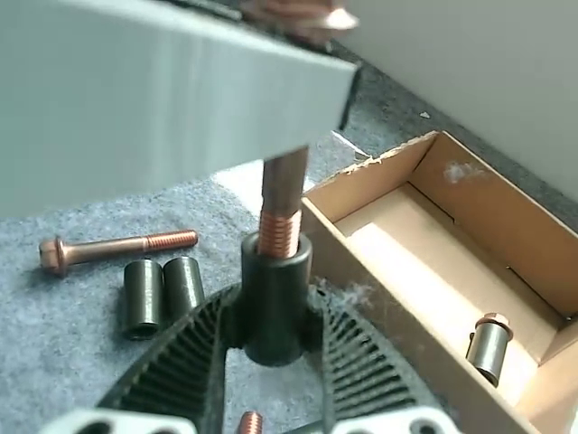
- Which is further off, pixel [310, 409] or pixel [444, 56]?
- pixel [444, 56]
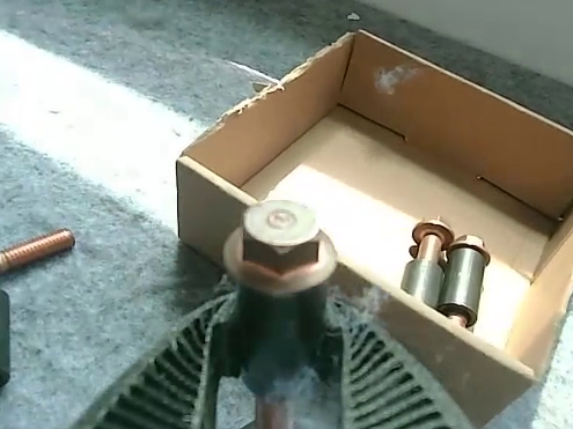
- Which is further off, pixel [475, 408] or pixel [154, 300]?
- pixel [154, 300]
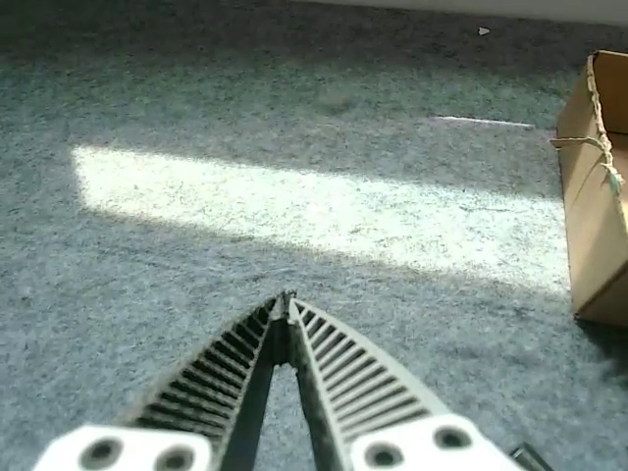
- Which is further off, pixel [183, 172] or pixel [465, 416]?
- pixel [183, 172]
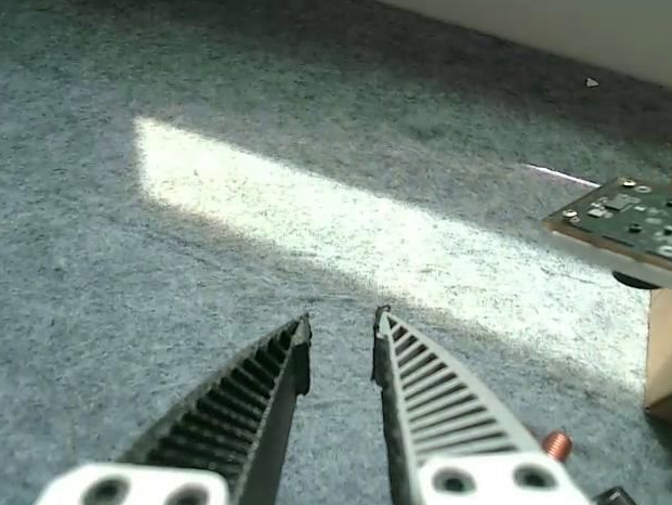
- Which is further off, pixel [326, 224] or pixel [251, 334]?
- pixel [326, 224]
